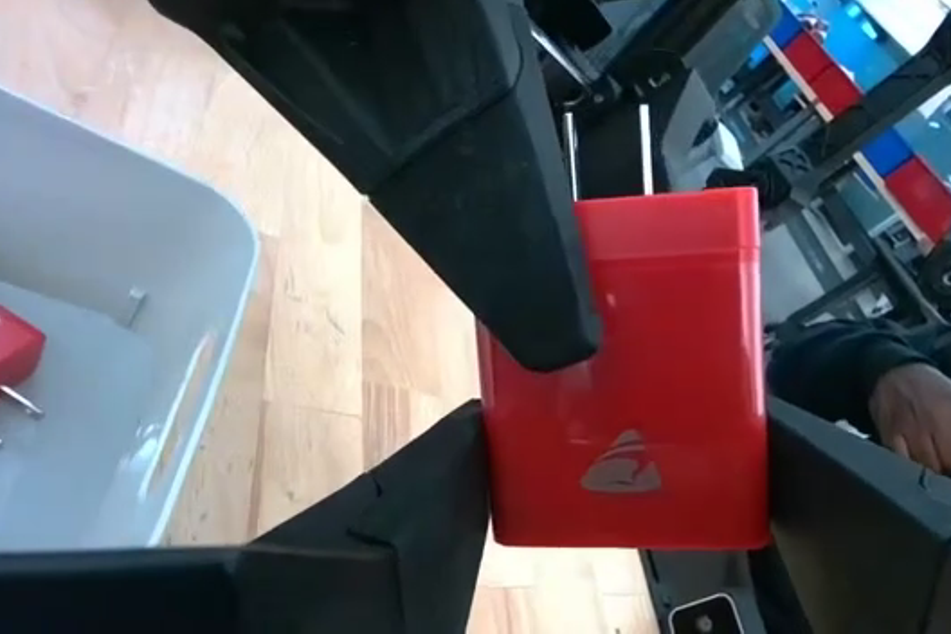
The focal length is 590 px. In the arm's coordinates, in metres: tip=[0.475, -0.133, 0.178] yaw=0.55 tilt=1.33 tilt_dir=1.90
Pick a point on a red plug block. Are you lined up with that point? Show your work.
Red plug block: pixel (13, 339)
Going straight down, the gripper lands: below the image
Error right in the image ≈ -0.114 m
Error up in the image ≈ 0.061 m
Image right, in the arm's axes = (cos(yaw), sin(yaw)) = (cos(0.55), sin(0.55)) = (0.853, 0.523)
Image up, in the arm's axes = (-sin(yaw), cos(yaw)) = (-0.523, 0.853)
Move = error right × image right + error up × image up = -0.114 × (0.853, 0.523) + 0.061 × (-0.523, 0.853) = (-0.129, -0.008) m
Target = tip + move = (0.475, -0.133) + (-0.129, -0.008) = (0.346, -0.141) m
Distance to move = √((-0.129)² + (-0.008)²) = 0.129 m
Lined up (within 0.02 m)? 0.129 ≥ 0.02, so no
